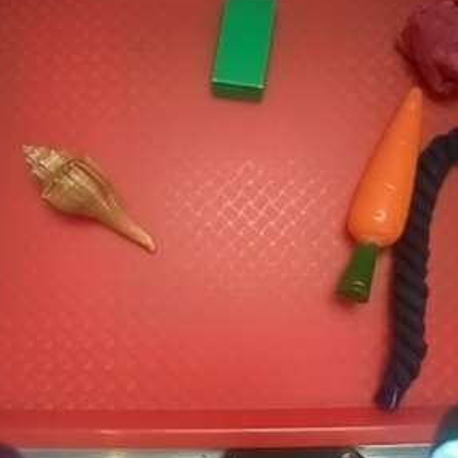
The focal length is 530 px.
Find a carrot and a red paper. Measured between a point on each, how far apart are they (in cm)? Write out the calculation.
Carrot: pixel (384, 182), depth ≈ 28.1 cm
Red paper: pixel (449, 47), depth ≈ 27.4 cm
Gap across the image ≈ 7.9 cm
Depth gap = 28.1 - 27.4 = 0.7 cm
Straight-line distance = sqrt(gap across the image^2 + depth gap^2) = sqrt(7.9^2 + 0.7^2) = 7.9 cm
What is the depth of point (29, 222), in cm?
29.6
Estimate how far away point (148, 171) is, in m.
0.30
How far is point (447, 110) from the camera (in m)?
0.31
